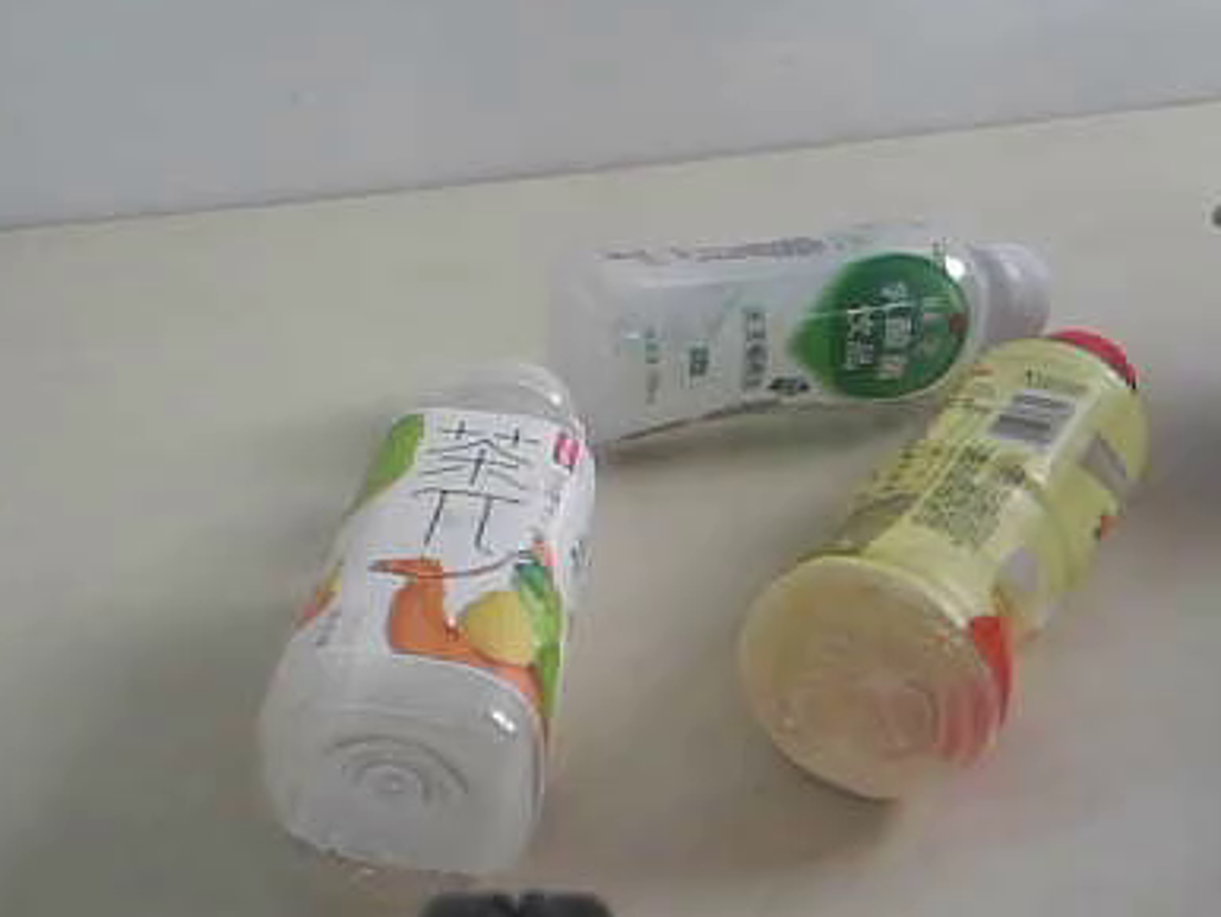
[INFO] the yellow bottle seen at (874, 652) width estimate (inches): 2.3
